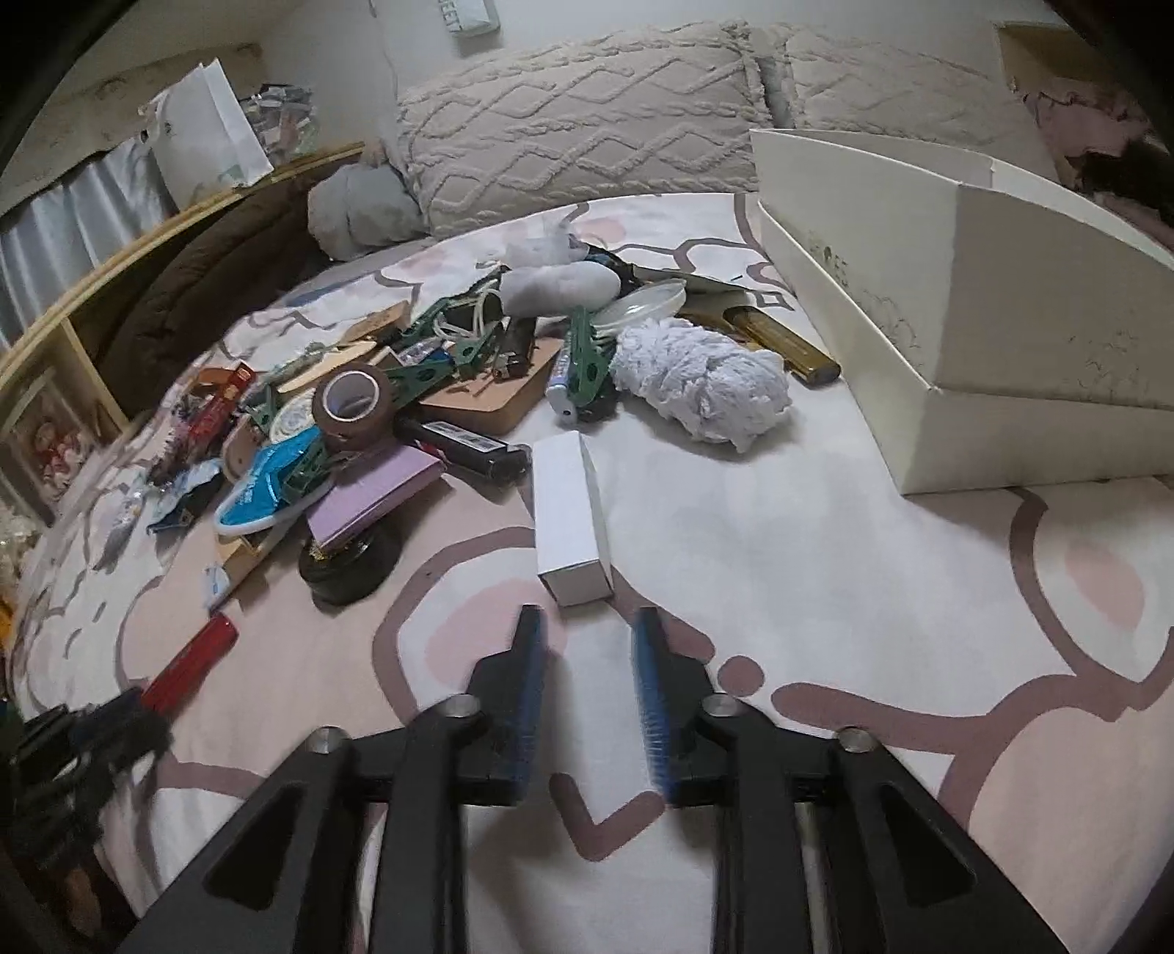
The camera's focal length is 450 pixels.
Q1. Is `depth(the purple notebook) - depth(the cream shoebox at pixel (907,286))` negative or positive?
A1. Positive.

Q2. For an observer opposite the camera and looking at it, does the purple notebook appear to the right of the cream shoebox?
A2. Yes.

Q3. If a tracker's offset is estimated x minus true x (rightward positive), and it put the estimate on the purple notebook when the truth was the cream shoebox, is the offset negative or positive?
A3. Negative.

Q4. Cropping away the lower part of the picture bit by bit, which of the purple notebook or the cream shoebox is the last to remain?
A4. The cream shoebox.

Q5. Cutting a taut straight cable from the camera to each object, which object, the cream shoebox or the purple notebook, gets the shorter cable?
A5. The cream shoebox.

